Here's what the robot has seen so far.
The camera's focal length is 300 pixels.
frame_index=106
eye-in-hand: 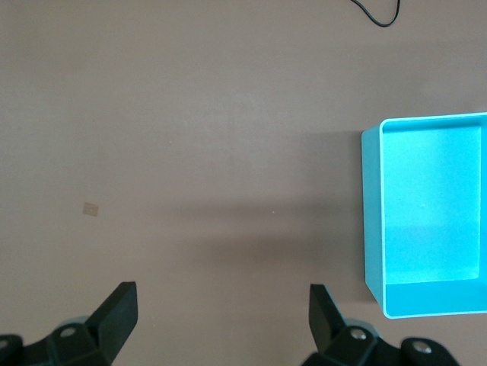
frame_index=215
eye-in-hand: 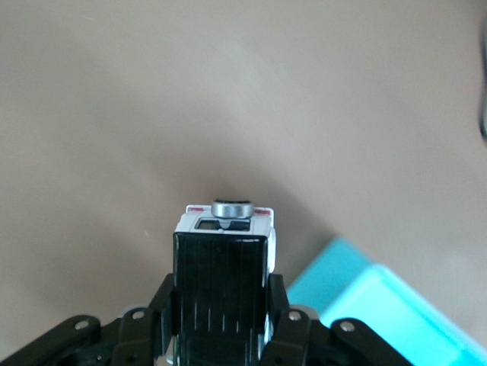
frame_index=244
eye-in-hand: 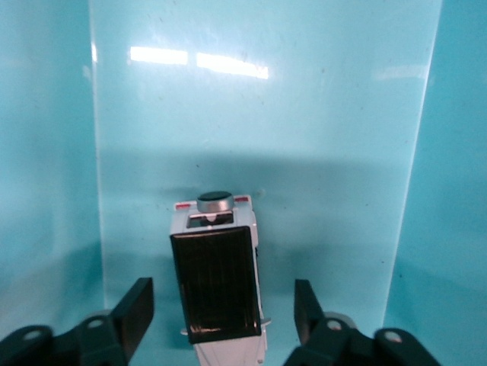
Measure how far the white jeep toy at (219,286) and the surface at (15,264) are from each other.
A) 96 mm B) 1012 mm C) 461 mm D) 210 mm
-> A
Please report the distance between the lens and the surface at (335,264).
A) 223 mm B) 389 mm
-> A
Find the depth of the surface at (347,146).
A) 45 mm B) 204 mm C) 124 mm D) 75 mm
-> B
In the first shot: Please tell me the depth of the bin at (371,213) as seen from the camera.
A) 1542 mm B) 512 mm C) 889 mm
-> B
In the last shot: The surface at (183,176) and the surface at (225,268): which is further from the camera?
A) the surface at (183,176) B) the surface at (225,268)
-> A
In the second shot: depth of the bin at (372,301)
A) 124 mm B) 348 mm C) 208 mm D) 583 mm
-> B
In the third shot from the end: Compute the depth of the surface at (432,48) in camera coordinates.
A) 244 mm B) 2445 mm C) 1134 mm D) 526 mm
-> D
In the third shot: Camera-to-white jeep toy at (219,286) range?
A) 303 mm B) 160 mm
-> B
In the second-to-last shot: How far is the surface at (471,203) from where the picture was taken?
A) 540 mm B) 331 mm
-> B
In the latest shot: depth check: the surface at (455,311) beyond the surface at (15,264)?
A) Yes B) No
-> A
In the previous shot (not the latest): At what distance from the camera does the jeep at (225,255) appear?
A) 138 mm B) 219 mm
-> A
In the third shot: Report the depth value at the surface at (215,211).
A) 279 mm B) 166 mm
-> B
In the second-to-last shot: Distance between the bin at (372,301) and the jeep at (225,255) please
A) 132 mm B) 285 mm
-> B
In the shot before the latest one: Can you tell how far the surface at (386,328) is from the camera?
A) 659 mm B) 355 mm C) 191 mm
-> B
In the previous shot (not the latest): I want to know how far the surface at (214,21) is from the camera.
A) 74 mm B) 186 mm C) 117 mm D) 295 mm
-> D
